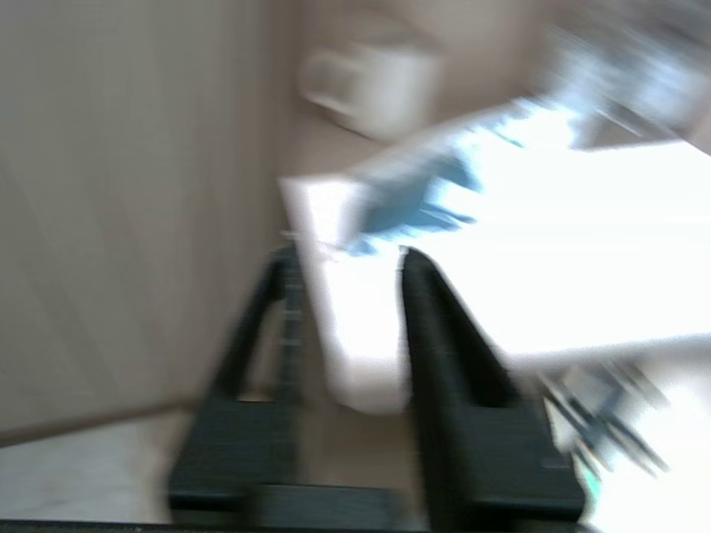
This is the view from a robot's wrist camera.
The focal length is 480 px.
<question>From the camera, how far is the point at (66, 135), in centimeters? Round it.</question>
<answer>Around 55 cm.</answer>
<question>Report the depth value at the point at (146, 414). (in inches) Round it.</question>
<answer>45 in.</answer>
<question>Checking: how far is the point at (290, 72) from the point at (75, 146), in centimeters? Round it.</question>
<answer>~28 cm</answer>
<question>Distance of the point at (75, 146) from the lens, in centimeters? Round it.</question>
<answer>56 cm, roughly.</answer>
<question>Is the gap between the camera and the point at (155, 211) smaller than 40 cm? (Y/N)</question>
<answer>N</answer>
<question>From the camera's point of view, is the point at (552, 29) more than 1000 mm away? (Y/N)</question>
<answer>N</answer>
